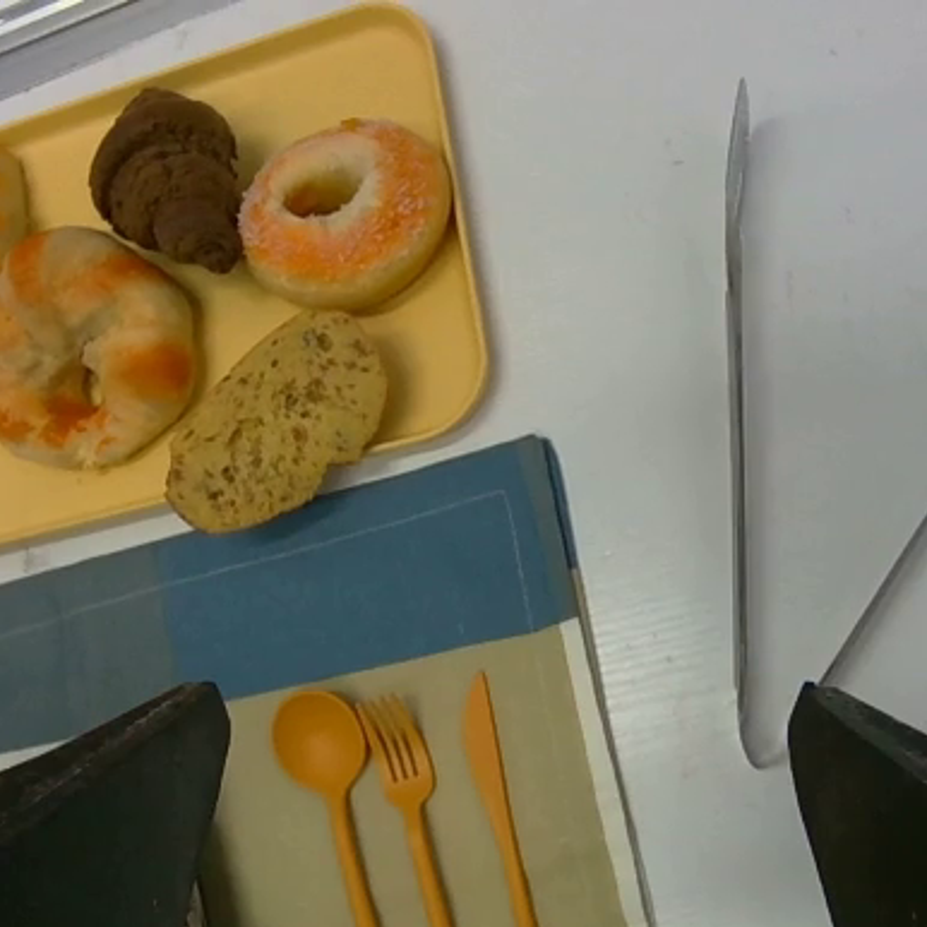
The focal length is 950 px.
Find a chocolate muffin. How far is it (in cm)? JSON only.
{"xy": [171, 174], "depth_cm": 40.9}
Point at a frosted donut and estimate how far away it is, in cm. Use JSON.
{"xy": [347, 210], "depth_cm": 40.3}
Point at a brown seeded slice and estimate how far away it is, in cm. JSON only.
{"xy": [282, 421], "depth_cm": 39.4}
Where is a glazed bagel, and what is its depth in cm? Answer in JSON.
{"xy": [92, 373], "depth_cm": 45.4}
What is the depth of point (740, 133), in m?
0.404
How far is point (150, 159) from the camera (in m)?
0.409
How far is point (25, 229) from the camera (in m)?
0.470
